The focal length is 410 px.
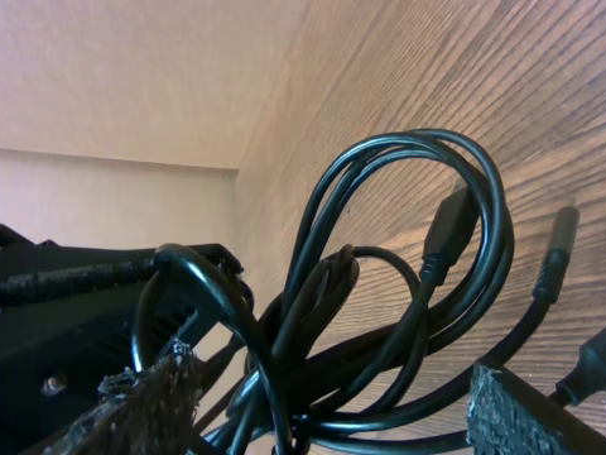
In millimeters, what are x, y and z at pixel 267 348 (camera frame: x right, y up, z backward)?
(-10, -34, -119)

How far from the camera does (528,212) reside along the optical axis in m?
0.224

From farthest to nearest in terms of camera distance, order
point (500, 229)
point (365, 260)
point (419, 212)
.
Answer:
point (365, 260) → point (419, 212) → point (500, 229)

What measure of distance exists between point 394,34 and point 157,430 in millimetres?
369

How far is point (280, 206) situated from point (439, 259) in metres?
0.570

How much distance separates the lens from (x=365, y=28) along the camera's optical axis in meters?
0.410

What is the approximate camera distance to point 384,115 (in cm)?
37.6

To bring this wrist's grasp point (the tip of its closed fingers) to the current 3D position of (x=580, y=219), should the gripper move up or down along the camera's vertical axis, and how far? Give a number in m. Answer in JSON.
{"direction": "up", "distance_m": 0.038}

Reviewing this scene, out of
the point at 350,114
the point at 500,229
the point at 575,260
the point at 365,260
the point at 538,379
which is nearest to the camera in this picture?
the point at 500,229

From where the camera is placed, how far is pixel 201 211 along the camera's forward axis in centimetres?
102.5

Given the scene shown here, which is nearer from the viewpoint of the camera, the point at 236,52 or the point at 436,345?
the point at 436,345

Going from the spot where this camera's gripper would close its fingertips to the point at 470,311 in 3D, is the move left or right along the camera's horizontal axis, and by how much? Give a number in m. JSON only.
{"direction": "right", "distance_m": 0.047}

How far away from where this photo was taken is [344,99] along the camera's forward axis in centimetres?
45.9

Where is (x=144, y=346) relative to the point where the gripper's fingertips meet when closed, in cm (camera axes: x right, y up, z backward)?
(-5.1, 0.1, -2.2)

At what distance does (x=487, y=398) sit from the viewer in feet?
0.266

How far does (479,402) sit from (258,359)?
60 millimetres

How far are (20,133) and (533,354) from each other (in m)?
0.944

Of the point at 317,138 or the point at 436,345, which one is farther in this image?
the point at 317,138

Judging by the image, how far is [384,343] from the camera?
12.6cm

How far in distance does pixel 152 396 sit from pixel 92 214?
3.187ft

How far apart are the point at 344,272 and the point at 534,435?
3.45 inches

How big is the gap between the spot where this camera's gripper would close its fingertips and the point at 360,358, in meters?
0.036

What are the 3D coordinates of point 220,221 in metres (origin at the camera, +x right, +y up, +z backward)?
(-0.202, 0.014, -1.036)

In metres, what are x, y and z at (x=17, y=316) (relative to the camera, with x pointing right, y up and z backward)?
(-0.084, -0.026, -0.128)

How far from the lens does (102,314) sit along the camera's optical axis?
0.418 feet

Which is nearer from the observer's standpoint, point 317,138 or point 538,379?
point 538,379

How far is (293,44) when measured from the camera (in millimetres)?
633
